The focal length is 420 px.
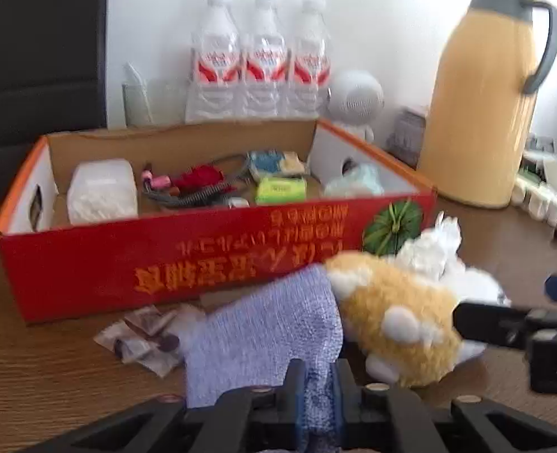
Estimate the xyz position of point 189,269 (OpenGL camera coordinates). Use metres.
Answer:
(-0.060, -0.028, -0.275)

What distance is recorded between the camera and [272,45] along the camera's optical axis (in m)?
0.506

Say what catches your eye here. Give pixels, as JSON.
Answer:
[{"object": "purple knit pouch", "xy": [266, 334]}]

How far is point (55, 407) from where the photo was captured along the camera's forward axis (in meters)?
0.194

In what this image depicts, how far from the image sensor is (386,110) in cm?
65.5

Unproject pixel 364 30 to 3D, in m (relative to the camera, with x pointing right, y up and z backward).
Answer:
(0.124, 0.302, -0.580)

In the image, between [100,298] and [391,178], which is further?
[391,178]

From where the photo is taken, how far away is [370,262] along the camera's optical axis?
247 millimetres

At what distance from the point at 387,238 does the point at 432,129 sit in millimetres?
259

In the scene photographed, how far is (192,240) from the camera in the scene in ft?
0.867

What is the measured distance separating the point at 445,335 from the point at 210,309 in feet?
0.505

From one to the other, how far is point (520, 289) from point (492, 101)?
0.241 m

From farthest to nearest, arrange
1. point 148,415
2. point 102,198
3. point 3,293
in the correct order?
point 102,198 → point 3,293 → point 148,415

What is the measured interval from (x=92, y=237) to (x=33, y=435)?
120mm

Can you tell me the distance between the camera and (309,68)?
52.8cm

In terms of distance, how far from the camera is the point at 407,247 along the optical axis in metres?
0.293

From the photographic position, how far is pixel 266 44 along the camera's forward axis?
1.655ft

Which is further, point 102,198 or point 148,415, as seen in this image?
point 102,198
